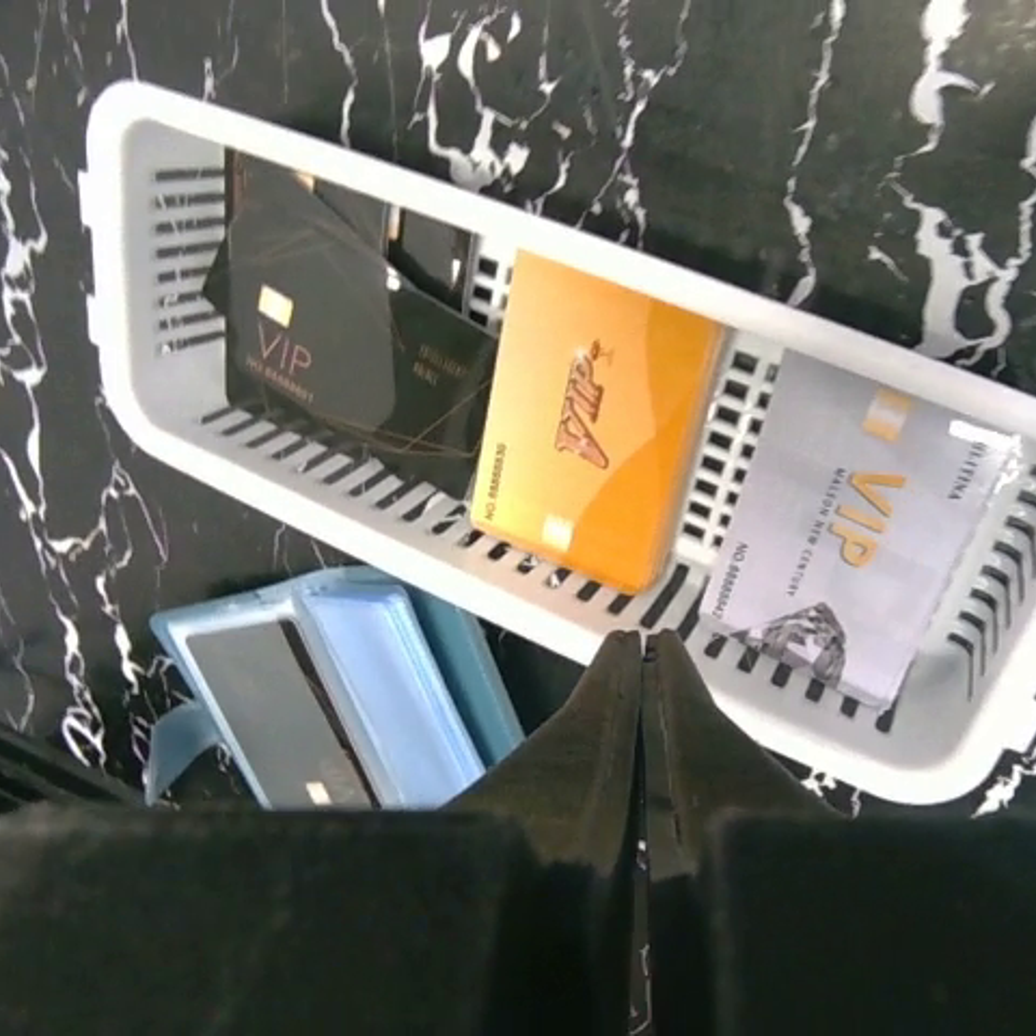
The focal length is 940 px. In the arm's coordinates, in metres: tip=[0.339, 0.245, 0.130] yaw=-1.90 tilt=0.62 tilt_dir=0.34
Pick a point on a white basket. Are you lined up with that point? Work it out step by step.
White basket: pixel (916, 754)
Going straight down, the gripper lands at: (796, 467)
Error right in the picture ≈ 0.037 m
Error up in the picture ≈ -0.067 m
Picture right, in the arm's axes = (cos(yaw), sin(yaw)) = (cos(-1.90), sin(-1.90)) = (-0.323, -0.946)
Picture up, in the arm's axes = (-sin(yaw), cos(yaw)) = (0.946, -0.323)
Move = error right × picture right + error up × picture up = 0.037 × (-0.323, -0.946) + (-0.067) × (0.946, -0.323) = (-0.075, -0.013) m
Target = tip + move = (0.339, 0.245) + (-0.075, -0.013) = (0.264, 0.232) m
Length of the move = √((-0.075)² + (-0.013)²) = 0.076 m
Lined up (within 0.02 m)? 0.076 ≥ 0.02, so no
